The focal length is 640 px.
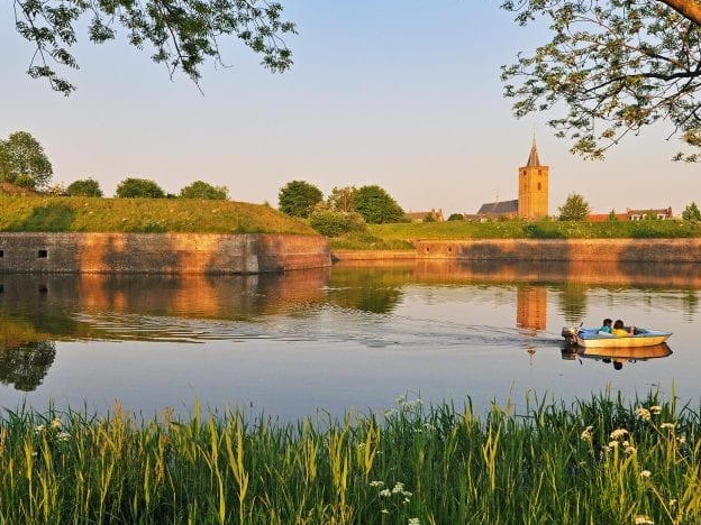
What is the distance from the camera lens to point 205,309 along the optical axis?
27.0m

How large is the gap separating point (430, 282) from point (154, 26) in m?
35.0

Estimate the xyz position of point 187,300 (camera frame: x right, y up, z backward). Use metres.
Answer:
(-7.93, -1.83, -30.75)

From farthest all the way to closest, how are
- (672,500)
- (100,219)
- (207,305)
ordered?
(100,219)
(207,305)
(672,500)

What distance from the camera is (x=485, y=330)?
21932 mm

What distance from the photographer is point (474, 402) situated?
1202cm

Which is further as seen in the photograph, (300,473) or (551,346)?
(551,346)

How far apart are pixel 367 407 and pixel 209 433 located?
5365mm

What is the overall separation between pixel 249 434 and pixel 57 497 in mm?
2310

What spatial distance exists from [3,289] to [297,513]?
36247 mm

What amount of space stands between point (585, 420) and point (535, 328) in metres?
15.6

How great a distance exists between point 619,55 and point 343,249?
230 feet

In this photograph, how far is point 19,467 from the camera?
18.5 ft

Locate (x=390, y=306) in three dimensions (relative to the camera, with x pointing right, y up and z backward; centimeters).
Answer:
(175, -196, -2831)

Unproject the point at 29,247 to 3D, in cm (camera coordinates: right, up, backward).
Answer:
(-2620, 124, -5141)

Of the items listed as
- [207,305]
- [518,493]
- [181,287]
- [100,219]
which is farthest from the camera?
[100,219]

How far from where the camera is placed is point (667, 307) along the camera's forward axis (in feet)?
95.6

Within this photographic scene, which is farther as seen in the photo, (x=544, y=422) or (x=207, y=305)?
(x=207, y=305)

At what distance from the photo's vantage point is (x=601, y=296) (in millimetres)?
34386

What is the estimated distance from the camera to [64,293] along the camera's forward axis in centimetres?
3382

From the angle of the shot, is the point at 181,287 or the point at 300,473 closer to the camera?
the point at 300,473

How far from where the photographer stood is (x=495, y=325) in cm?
2293

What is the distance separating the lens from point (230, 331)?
2100 cm
